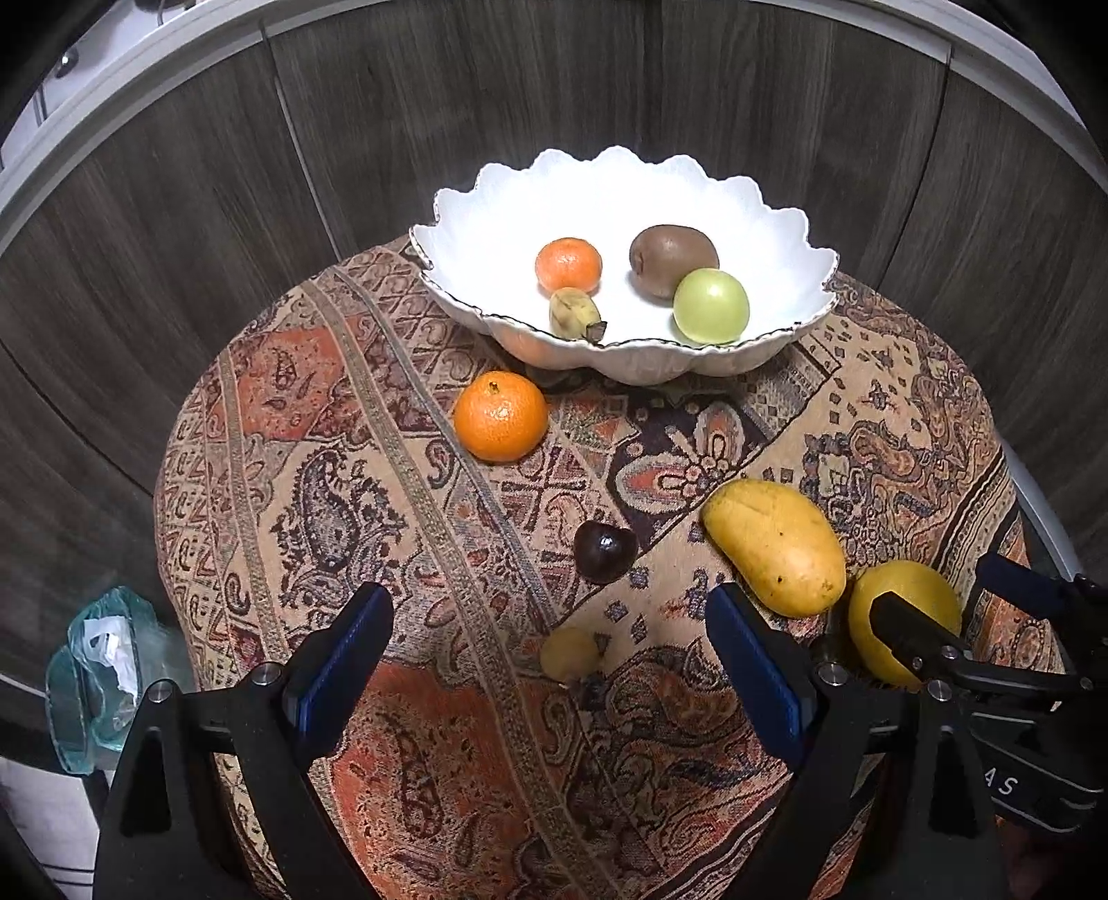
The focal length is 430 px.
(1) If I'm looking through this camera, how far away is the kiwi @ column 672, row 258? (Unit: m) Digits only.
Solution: 0.239
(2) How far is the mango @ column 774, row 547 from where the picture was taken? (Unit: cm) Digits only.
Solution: 15.7
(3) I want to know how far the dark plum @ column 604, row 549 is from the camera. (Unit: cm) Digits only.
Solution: 17.4
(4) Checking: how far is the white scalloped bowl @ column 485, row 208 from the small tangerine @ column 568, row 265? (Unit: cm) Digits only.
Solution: 10.1
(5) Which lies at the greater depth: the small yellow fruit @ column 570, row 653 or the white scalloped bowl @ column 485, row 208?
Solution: white scalloped bowl
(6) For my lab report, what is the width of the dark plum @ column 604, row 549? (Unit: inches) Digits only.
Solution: 1.1
